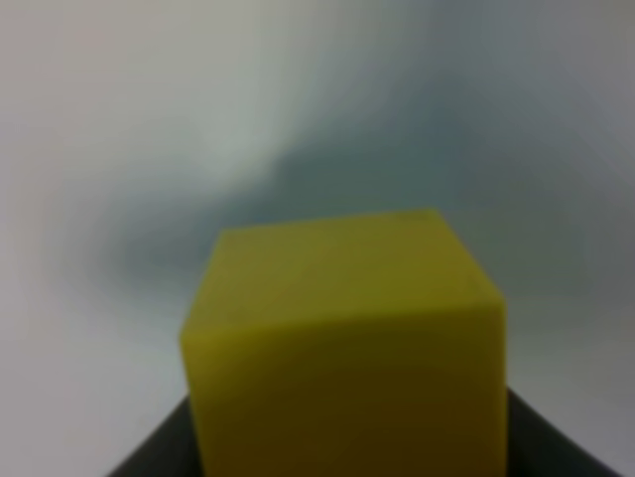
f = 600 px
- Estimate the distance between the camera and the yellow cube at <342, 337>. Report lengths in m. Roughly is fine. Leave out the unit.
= 0.08
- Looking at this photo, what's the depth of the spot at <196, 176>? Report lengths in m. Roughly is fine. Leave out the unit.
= 0.15
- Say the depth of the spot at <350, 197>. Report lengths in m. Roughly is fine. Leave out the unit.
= 0.15
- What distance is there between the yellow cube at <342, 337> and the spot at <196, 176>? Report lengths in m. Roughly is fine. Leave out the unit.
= 0.08
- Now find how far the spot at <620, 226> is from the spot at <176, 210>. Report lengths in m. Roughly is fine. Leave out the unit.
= 0.11
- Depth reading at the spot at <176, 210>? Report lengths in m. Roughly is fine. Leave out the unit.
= 0.15
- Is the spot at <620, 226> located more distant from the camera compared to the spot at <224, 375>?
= yep
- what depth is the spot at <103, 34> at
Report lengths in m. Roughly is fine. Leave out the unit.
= 0.14
